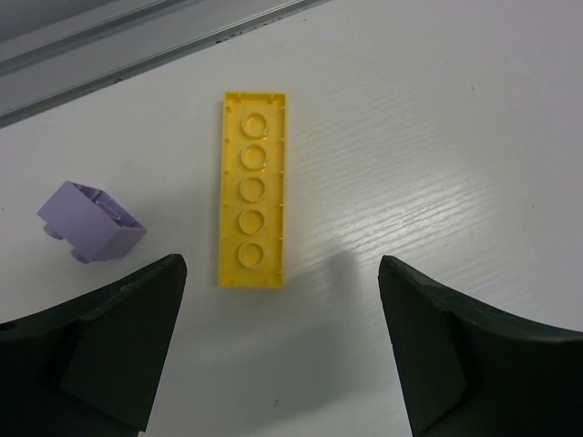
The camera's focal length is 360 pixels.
If a robot asked for the item further left, in the camera's view, chose wrongly, which did it take, the purple lego at <82, 214> or the long yellow lego at <251, 261>?
the long yellow lego
Pushed sideways the short way to the frame's border, which border does the purple lego at <82, 214> hit, right or left?
left
